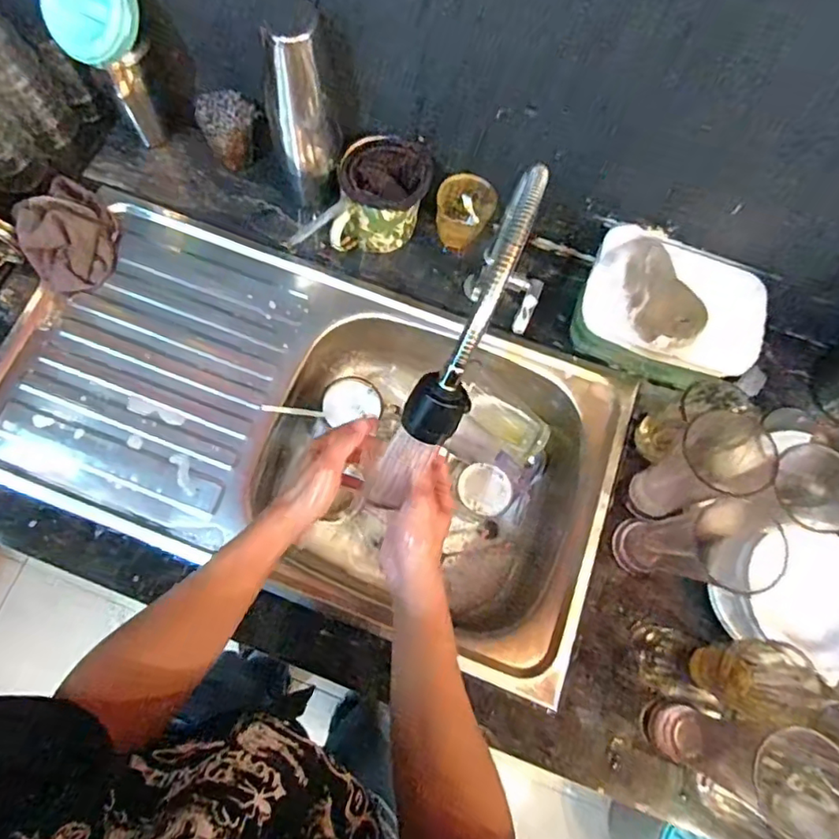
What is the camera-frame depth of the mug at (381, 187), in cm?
70.2
